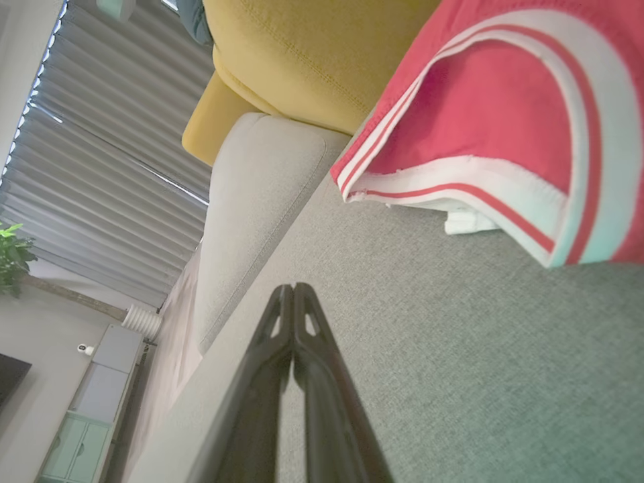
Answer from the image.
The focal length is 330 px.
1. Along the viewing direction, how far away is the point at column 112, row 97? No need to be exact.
About 3.2 metres.
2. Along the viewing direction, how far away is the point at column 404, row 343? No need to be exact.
About 0.2 metres.
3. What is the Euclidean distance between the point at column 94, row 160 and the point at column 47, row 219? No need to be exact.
About 0.9 metres.
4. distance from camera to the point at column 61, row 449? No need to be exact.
About 1.8 metres.
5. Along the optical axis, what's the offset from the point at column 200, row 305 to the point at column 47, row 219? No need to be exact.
About 2.6 metres.
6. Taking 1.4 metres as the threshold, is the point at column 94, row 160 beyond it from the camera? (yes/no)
Yes.
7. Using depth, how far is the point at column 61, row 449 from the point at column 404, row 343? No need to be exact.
About 2.7 metres.
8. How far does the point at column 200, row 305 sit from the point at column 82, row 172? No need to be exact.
About 3.5 metres.
